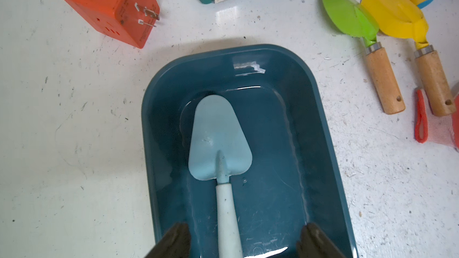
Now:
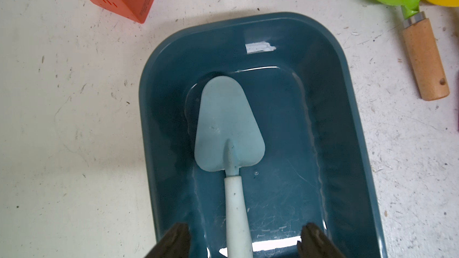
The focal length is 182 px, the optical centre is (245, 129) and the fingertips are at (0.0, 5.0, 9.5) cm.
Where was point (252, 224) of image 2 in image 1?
[242, 228]
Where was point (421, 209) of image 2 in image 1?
[390, 209]
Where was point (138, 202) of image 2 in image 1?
[134, 211]
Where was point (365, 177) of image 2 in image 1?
[335, 180]
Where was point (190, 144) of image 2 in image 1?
[184, 156]
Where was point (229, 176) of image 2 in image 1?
[220, 184]
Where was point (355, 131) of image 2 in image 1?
[325, 141]
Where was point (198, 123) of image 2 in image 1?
[192, 136]
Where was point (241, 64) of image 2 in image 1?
[230, 84]
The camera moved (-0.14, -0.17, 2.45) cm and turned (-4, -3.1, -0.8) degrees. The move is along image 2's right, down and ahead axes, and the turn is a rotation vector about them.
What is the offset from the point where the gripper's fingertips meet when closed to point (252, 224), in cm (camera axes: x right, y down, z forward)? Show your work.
Same point in image 1: (242, 228)
Lens distortion: small
Corrected for the turn = (242, 228) rotated by (4, 3.1, 0.8) degrees = (251, 212)
Parallax in y = 212 - 224 = -12 px
Pixels from centre = 212 - 129 = 83 px
Depth = (focal length * move down - pixels from centre * move ahead) / parallax = (182 * (-0.17) - 83 * 2.45) / (-12) = (-30.94 - 203.35) / (-12) = -234.29 / (-12) = 19.5 cm
Right of the camera ≈ 0.8 cm
Down from the camera ≈ 9.6 cm
Offset = (right, down, depth) - fingertips = (0.8, 9.6, 19.5) - (0.0, 5.0, 9.5) = (0.8, 4.6, 10.0) cm
Between the fingers? no
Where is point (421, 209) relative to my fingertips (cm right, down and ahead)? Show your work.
Same point in image 1: (390, 209)
Lens distortion: small
Corrected for the turn = (390, 209) rotated by (4, 3.1, 0.8) degrees = (401, 200)
Parallax in x = 401 - 421 = -20 px
Pixels from centre = 401 - 245 = 156 px
Depth = (focal length * move right - pixels from centre * move ahead) / parallax = (182 * (-0.14) - 156 * 2.45) / (-20) = (-25.48 - 382.2) / (-20) = -407.68 / (-20) = 20.4 cm
Right of the camera ≈ 19.9 cm
Down from the camera ≈ 8.5 cm
Offset = (right, down, depth) - fingertips = (19.9, 8.5, 20.4) - (0.0, 5.0, 9.5) = (19.9, 3.5, 10.9) cm
Between the fingers? no
